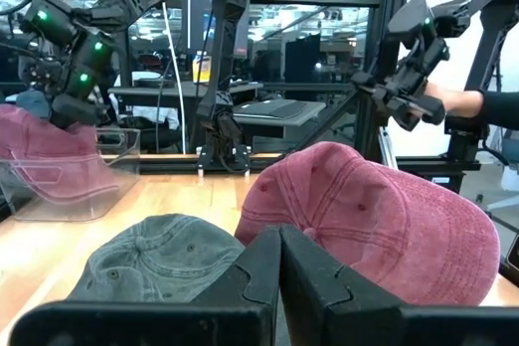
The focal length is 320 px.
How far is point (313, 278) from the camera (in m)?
0.07
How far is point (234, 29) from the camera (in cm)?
67.0
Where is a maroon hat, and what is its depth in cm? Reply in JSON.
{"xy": [58, 163], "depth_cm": 48.8}
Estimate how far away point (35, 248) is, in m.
0.45
